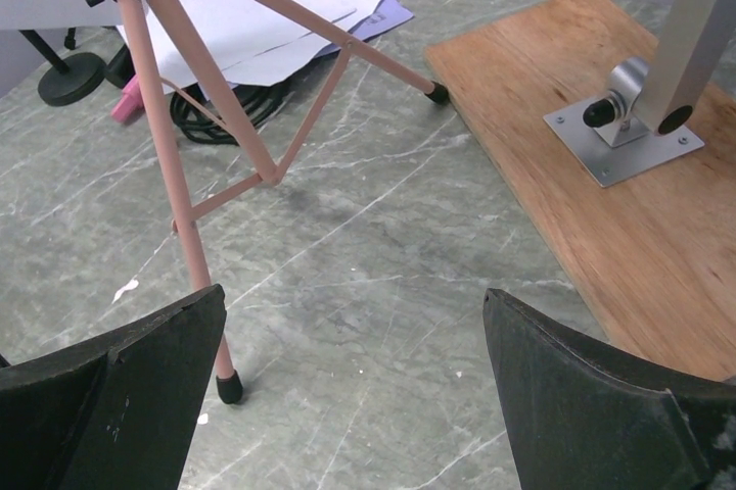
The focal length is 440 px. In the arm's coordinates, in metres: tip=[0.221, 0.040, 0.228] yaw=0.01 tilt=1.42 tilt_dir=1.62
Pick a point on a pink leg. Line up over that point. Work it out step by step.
Pink leg: pixel (163, 128)
Spot straight below the gripper: (426, 417)
Gap right in the image ≈ -0.140 m
Gap up in the image ≈ 0.150 m
Image right, in the arm's axes = (cos(yaw), sin(yaw)) = (cos(0.01), sin(0.01)) = (1.000, 0.010)
Image up, in the arm's axes = (-sin(yaw), cos(yaw)) = (-0.010, 1.000)
Move = gap right × image right + gap up × image up = -0.140 × (1.000, 0.010) + 0.150 × (-0.010, 1.000) = (-0.142, 0.149) m
Target = tip + move = (0.221, 0.040) + (-0.142, 0.149) = (0.079, 0.189) m
Distance to move = √((-0.142)² + 0.149²) = 0.206 m
Lined up to begin with (within 0.02 m)? 0.206 ≥ 0.02, so no
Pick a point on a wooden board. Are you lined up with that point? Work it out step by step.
Wooden board: pixel (671, 242)
Spot straight below the gripper: (426, 417)
Gap right in the image ≈ 0.205 m
Gap up in the image ≈ 0.123 m
Image right, in the arm's axes = (cos(yaw), sin(yaw)) = (cos(0.01), sin(0.01)) = (1.000, 0.010)
Image up, in the arm's axes = (-sin(yaw), cos(yaw)) = (-0.010, 1.000)
Move = gap right × image right + gap up × image up = 0.205 × (1.000, 0.010) + 0.123 × (-0.010, 1.000) = (0.204, 0.125) m
Target = tip + move = (0.221, 0.040) + (0.204, 0.125) = (0.425, 0.165) m
Distance to move = √(0.204² + 0.125²) = 0.239 m
Lined up (within 0.02 m)? 0.239 ≥ 0.02, so no
